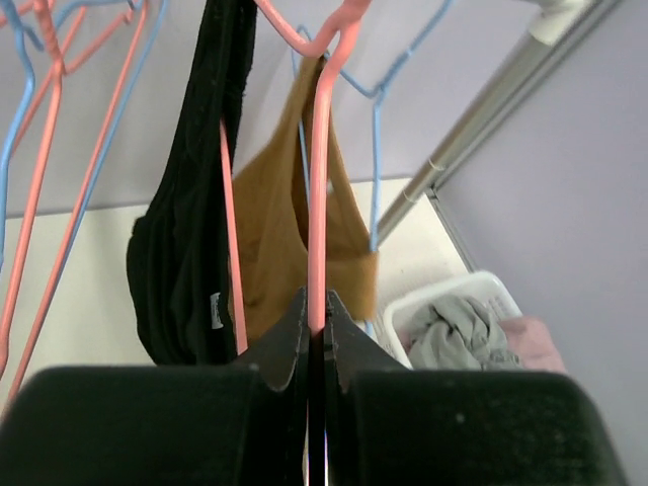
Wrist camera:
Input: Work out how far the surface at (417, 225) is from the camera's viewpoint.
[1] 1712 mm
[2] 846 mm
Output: 2
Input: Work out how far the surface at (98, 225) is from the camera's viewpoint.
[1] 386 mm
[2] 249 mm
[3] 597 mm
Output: 3
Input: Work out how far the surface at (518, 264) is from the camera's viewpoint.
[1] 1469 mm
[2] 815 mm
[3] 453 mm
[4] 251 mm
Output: 2
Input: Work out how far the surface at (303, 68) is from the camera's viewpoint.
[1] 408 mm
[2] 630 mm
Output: 1
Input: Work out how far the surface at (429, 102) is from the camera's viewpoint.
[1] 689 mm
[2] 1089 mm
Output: 1
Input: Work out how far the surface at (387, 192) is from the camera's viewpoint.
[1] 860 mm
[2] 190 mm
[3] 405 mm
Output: 1
